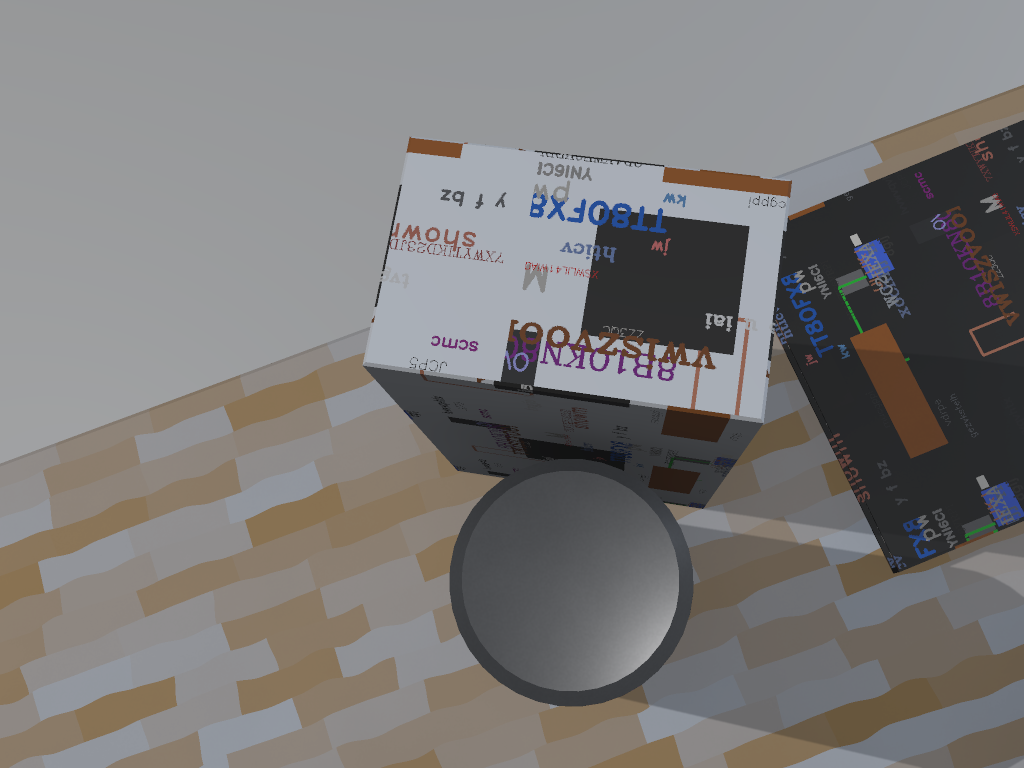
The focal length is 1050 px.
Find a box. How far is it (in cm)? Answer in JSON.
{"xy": [580, 311], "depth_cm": 25.2}
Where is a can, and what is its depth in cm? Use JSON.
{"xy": [571, 582], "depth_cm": 28.0}
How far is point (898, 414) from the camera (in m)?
0.394
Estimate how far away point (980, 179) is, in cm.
41.3
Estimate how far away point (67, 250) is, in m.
1.152
